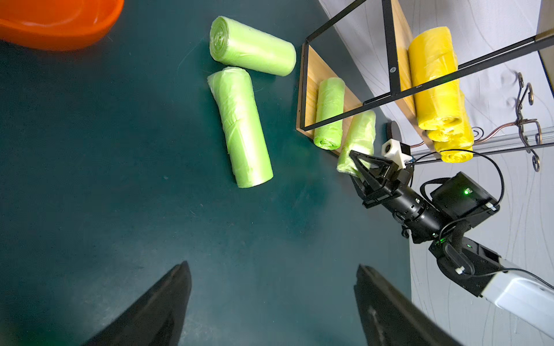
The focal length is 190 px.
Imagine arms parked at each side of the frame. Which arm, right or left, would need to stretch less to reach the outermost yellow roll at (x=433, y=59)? Right.
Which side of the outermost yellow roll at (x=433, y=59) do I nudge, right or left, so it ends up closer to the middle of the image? Right.
